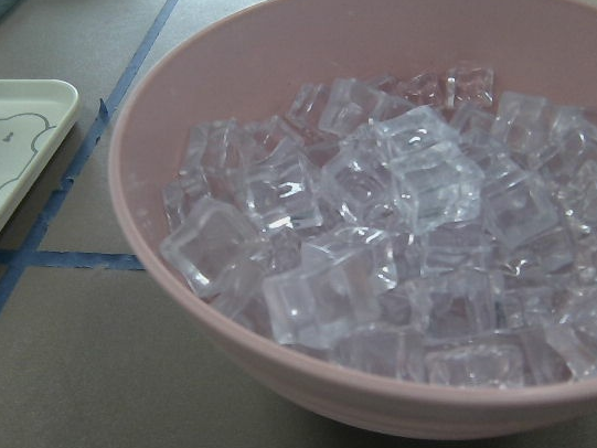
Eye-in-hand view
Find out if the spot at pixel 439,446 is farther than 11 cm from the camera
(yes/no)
yes
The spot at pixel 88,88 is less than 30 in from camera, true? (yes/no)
yes
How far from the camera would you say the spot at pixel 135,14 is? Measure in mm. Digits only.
453
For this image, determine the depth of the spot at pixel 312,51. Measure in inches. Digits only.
9.4
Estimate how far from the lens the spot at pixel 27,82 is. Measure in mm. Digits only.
362
